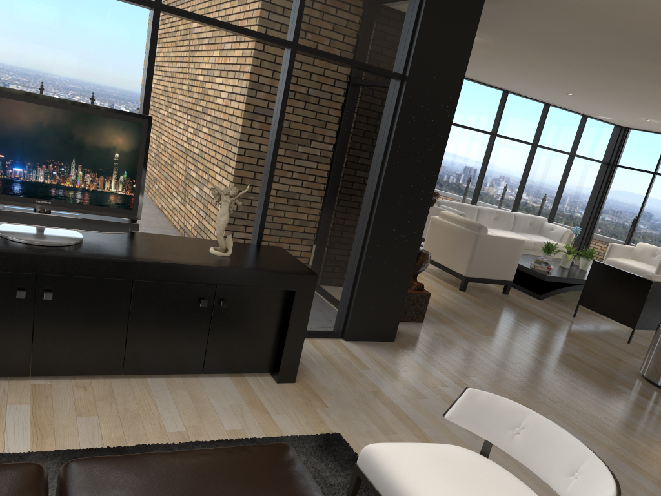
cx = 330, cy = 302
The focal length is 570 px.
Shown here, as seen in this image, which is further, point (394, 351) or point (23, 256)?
point (394, 351)

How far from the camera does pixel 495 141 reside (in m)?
9.64

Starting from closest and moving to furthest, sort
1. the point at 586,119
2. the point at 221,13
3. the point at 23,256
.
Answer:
the point at 23,256, the point at 221,13, the point at 586,119

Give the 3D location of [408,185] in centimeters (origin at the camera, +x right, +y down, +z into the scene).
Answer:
(59, -89, 433)

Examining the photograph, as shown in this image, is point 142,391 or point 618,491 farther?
point 142,391

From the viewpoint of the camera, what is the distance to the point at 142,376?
131 inches

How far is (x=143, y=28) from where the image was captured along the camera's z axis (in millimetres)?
3284

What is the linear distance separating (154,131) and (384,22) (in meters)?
1.73

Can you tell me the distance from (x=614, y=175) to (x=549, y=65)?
557 cm

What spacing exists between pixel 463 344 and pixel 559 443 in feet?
9.72

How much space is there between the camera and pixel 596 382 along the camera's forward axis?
497 centimetres

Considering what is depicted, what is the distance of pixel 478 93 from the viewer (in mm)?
9151

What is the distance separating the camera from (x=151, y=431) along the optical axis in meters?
2.82

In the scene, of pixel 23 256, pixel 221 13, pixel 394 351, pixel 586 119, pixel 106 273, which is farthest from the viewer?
pixel 586 119

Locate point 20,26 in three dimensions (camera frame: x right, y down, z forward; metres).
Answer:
(-1.65, -1.47, 3.03)

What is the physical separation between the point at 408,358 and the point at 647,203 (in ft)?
27.8

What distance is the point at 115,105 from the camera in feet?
11.0

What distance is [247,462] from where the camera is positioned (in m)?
1.93

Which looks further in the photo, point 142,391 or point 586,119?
point 586,119

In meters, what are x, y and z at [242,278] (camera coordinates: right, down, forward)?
(-0.50, -0.14, 3.25)

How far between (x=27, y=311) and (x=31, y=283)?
0.50 feet

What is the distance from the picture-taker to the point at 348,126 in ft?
13.3

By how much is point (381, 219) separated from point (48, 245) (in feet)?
7.75
